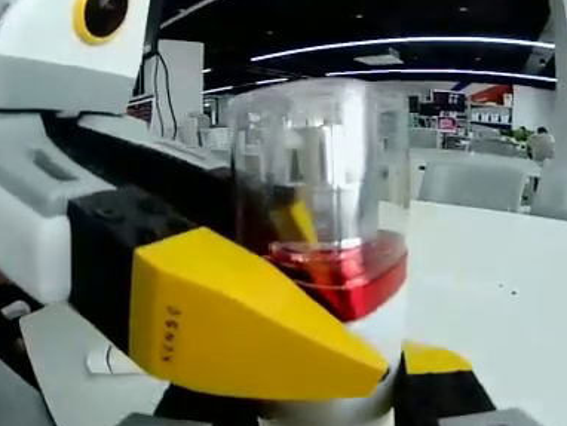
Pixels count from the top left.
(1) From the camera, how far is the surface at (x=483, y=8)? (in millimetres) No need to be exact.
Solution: 2640
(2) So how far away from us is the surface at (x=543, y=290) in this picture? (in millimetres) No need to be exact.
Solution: 413
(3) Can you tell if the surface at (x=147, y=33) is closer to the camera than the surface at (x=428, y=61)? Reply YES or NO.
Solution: YES
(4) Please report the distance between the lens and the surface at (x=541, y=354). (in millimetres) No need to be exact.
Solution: 279
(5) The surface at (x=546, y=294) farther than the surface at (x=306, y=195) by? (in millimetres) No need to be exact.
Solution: 336
